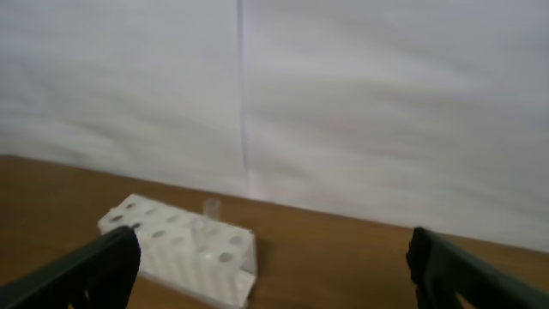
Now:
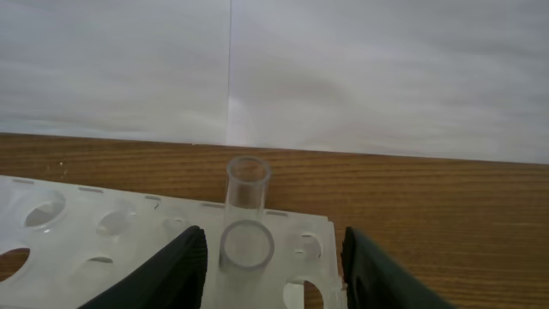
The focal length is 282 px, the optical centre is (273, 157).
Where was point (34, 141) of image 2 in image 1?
[150, 184]
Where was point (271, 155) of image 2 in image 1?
[273, 209]
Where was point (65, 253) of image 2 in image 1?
[148, 230]
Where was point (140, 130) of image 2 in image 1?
[201, 184]
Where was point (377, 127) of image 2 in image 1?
[344, 198]
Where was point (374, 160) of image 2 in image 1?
[345, 222]
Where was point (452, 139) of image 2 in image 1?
[407, 213]
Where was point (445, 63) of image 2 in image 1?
[377, 160]
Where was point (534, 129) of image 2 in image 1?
[477, 213]
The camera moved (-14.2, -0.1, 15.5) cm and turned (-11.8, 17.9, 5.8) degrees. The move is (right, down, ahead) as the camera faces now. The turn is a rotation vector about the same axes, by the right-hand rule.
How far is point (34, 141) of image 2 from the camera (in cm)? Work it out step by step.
In image 1: (150, 184)
Lens distortion: small
Corrected for the turn = (150, 184) rotated by (11.8, -17.9, -5.8) degrees = (26, 145)
Disparity in x = 26 - 34 = -8 px, too small to triangulate
Estimated depth: about 28.0 cm
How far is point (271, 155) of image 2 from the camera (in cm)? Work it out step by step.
In image 1: (273, 209)
Lens distortion: small
Corrected for the turn = (273, 209) rotated by (11.8, -17.9, -5.8) degrees = (185, 155)
Disparity in x = 185 - 271 = -86 px
Pixels from centre = 185 - 273 = -88 px
Depth = (focal length * move right - pixels from centre * move ahead) / disparity = (282 * (-14.2) - (-88) * 15.5) / (-86) = (-4004.4 - (-1364)) / (-86) = -2640.4 / (-86) = 30.7 cm
